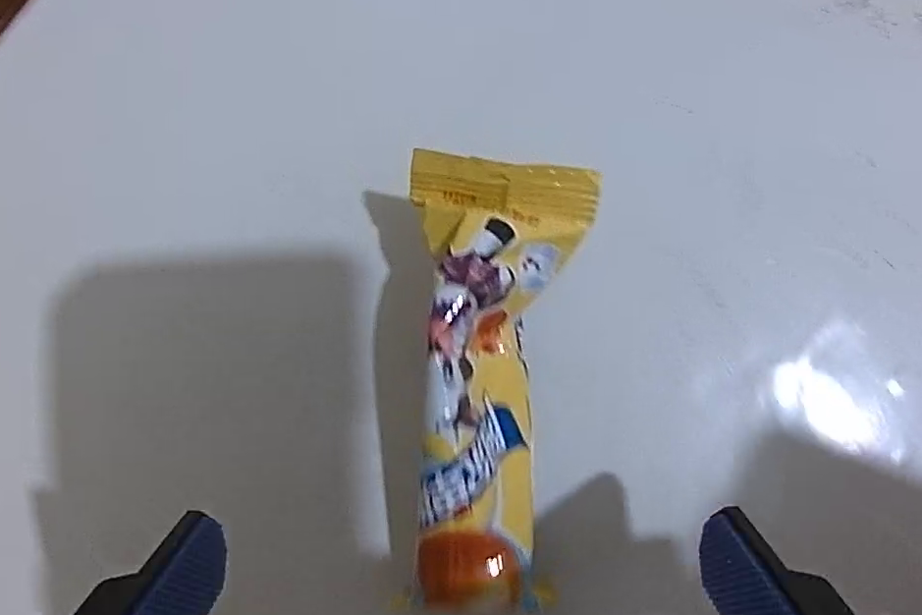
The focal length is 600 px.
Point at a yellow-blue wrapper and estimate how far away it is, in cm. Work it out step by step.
Location: (502, 227)
Opposite edges: (454, 608), (507, 164)
Span in the image = √((507 − 454)² + (608 − 164)²) = 447 px
Actual span ≈ 9.3 cm
Depth = focal length × actual span ÷ span in the image = 600 × 9.3 ÷ 447 = 12.5 cm
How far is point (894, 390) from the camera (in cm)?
13.3
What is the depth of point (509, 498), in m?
0.12
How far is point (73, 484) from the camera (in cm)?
15.9
